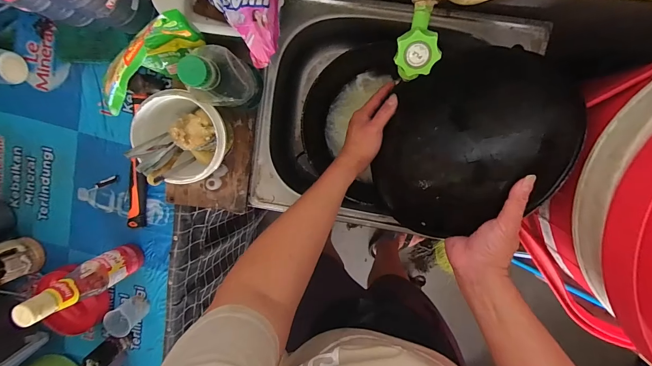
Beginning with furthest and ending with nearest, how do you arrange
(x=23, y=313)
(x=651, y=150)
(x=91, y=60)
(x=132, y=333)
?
1. (x=132, y=333)
2. (x=91, y=60)
3. (x=23, y=313)
4. (x=651, y=150)

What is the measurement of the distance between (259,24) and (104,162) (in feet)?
1.436

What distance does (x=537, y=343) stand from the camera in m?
0.366

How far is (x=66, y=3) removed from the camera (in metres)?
0.425

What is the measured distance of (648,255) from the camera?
0.329 metres

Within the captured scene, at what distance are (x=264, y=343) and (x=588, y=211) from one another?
1.291ft

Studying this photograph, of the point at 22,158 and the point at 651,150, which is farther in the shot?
the point at 22,158

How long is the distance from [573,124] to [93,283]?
30.07 inches

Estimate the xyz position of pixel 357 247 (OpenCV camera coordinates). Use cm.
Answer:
(13.8, 28.3, 142.2)

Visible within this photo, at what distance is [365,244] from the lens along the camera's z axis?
1.427 m

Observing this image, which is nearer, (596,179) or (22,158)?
(596,179)

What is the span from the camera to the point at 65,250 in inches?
26.37

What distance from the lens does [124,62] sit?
37.5cm

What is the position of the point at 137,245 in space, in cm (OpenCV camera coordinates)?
(-38.1, 12.6, 64.6)

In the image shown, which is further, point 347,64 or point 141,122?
point 347,64

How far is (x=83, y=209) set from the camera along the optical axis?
2.186ft

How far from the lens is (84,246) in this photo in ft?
2.238

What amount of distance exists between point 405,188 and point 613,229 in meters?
0.236

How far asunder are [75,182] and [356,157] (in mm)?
588

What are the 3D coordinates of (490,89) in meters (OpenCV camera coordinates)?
(0.204, -0.117, 0.402)

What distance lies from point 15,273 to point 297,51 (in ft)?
2.395

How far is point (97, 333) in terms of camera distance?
704 millimetres

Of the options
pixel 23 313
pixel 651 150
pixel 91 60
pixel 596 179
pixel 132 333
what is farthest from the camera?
pixel 132 333
